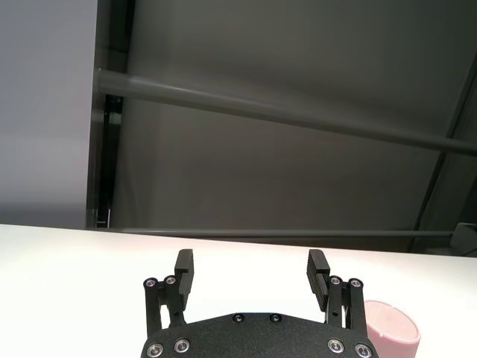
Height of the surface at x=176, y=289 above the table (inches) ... 5.7
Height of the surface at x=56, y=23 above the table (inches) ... 11.5
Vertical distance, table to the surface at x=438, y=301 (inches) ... 0.0
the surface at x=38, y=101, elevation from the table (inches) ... 7.1
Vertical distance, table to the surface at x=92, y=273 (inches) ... 0.0
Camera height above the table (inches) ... 9.3
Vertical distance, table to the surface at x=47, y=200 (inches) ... 0.9
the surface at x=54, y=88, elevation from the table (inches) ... 8.0
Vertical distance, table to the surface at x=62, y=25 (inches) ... 11.5
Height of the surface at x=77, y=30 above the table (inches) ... 11.4
